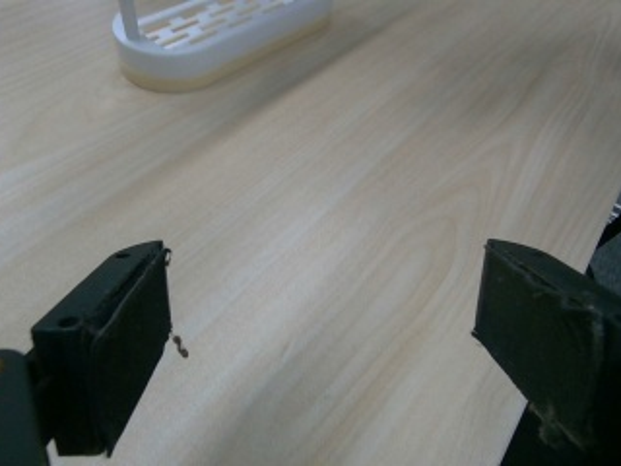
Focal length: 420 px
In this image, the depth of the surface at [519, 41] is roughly 330 millimetres.
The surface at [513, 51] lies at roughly 320 millimetres from the camera.
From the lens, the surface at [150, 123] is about 225 millimetres away.
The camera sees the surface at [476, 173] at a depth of 233 millimetres.
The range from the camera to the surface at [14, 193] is 186 millimetres.
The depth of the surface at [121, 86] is 241 millimetres.
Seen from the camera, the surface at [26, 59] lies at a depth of 247 millimetres.
